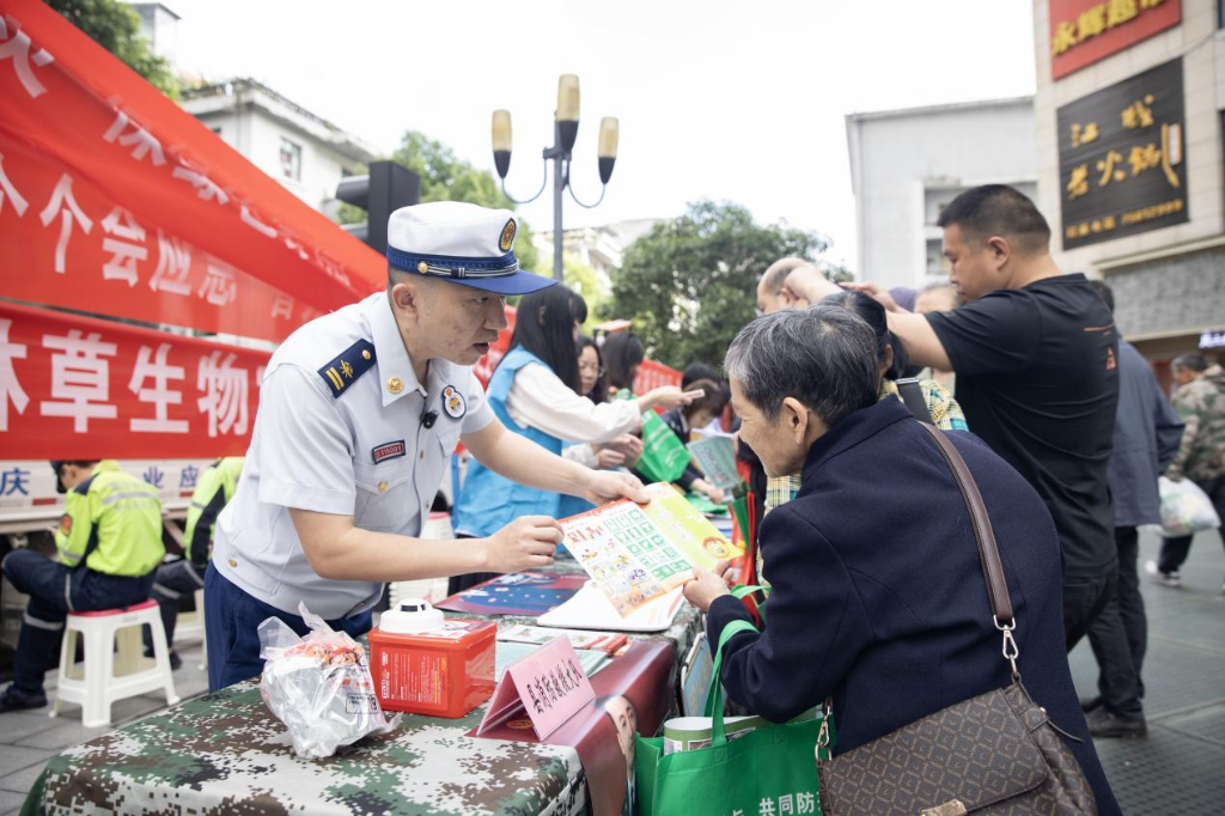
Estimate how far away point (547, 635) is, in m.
1.805
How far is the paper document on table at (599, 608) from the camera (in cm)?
195.1
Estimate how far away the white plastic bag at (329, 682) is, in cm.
118.1
